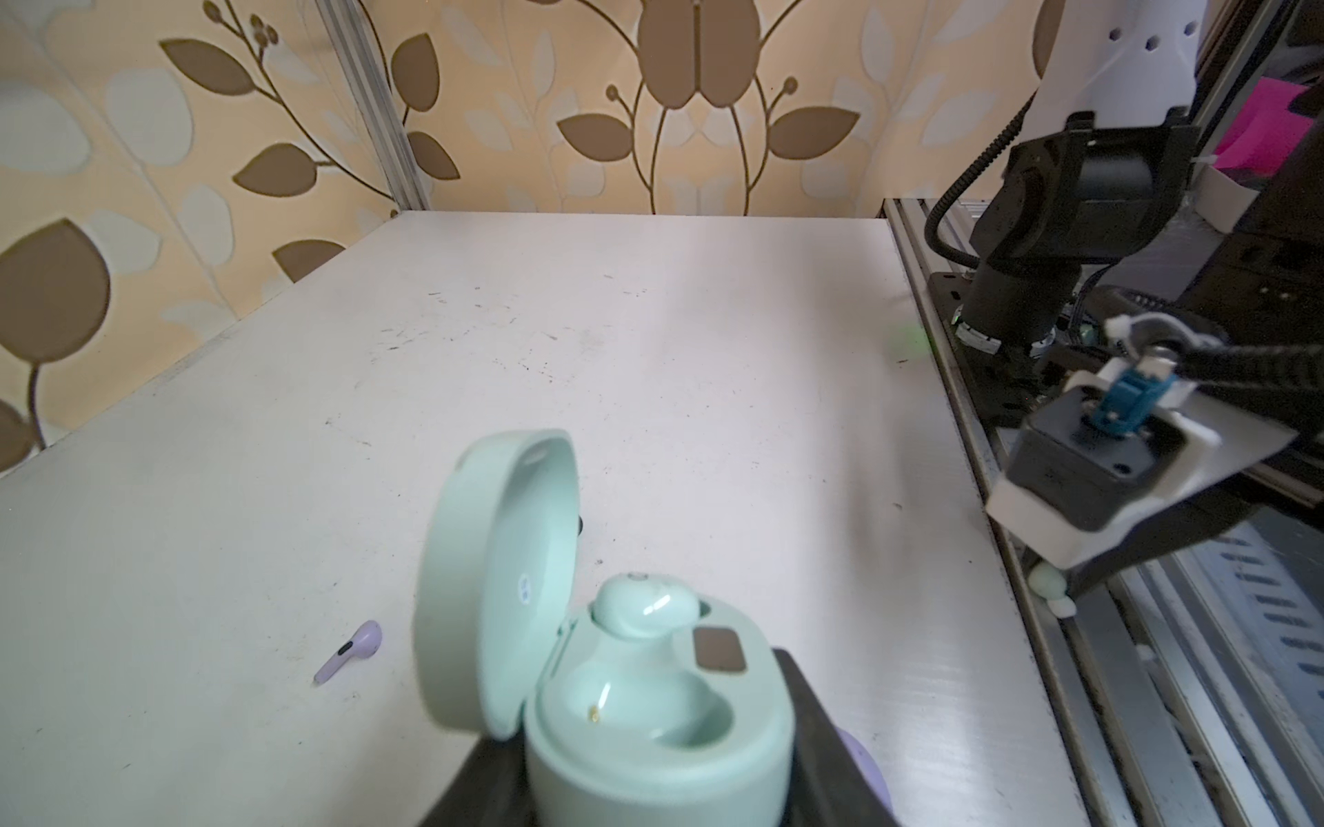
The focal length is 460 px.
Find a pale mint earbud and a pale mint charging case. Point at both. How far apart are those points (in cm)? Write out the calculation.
Pale mint earbud: at (645, 607), depth ≈ 8.8 cm
Pale mint charging case: at (655, 716), depth ≈ 6.9 cm
Difference across the image ≈ 0.8 cm
Depth difference = 8.8 − 6.9 = 1.9 cm
Straight-line distance = √(difference across the image² + depth difference²) = √(0.8² + 1.9²) = 2.1 cm
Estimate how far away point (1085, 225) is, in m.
0.279
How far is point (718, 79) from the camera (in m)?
0.583
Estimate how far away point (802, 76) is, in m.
0.562
